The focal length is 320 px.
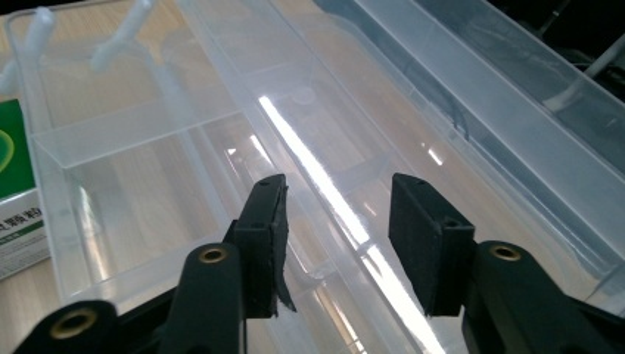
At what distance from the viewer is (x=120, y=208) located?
273 mm

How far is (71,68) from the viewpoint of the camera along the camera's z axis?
0.348 metres

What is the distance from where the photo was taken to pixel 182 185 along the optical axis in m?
0.291

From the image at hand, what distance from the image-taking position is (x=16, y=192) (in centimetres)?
18.8

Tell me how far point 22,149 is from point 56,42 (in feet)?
0.786

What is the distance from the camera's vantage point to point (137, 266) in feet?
0.815

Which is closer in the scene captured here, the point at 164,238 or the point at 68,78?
the point at 164,238

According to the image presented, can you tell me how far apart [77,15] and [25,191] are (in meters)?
0.316

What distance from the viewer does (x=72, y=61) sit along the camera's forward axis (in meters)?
0.354

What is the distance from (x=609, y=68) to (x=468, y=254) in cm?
208.2

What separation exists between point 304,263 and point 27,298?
0.202m

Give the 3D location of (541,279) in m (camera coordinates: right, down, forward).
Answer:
(0.043, 0.019, 0.060)

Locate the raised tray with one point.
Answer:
(223, 96)

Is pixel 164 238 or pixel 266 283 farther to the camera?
pixel 164 238

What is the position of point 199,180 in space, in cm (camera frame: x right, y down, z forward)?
(-10.3, 0.2, 29.6)

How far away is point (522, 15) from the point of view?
1.660 meters

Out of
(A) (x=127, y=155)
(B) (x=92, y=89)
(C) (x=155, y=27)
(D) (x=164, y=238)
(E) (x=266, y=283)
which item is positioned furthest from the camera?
(C) (x=155, y=27)

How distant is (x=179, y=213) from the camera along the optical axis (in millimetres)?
277
